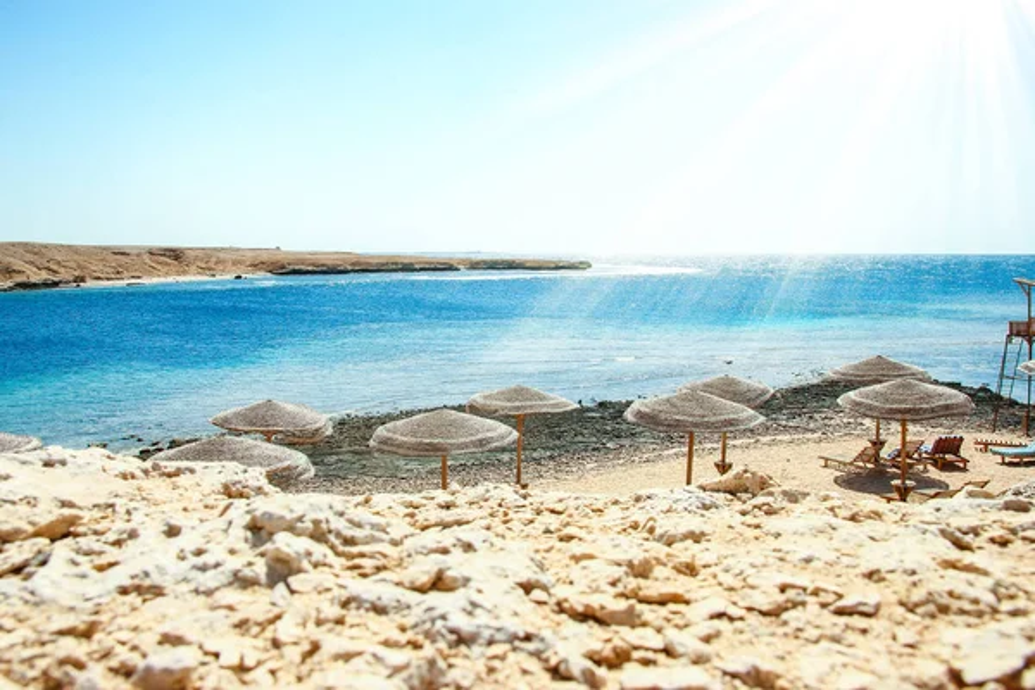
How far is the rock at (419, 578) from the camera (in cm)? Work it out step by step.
Opposite edges: (400, 581), (444, 566)
Actual size ~ 26.9 cm
Size in the image = sqrt((444 - 400)**2 + (581 - 566)**2) = 46 px
Focal length ~ 710 px
Depth = focal length * actual size / size in the image = 710 * 26.9 / 46 = 415.2 cm
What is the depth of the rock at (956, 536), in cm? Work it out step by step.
Opposite edges: (939, 526), (974, 549)
Actual size ~ 28.4 cm
Size in the image = sqrt((974 - 939)**2 + (549 - 526)**2) = 42 px
Depth = focal length * actual size / size in the image = 710 * 28.4 / 42 = 480.1 cm
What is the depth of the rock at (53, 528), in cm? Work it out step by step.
Opposite edges: (30, 537), (77, 513)
Actual size ~ 35.1 cm
Size in the image = sqrt((77 - 30)**2 + (537 - 513)**2) = 53 px
Depth = focal length * actual size / size in the image = 710 * 35.1 / 53 = 470.2 cm
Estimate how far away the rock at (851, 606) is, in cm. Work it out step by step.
Opposite edges: (830, 605), (880, 607)
Actual size ~ 27.3 cm
Size in the image = sqrt((880 - 830)**2 + (607 - 605)**2) = 50 px
Depth = focal length * actual size / size in the image = 710 * 27.3 / 50 = 387.7 cm
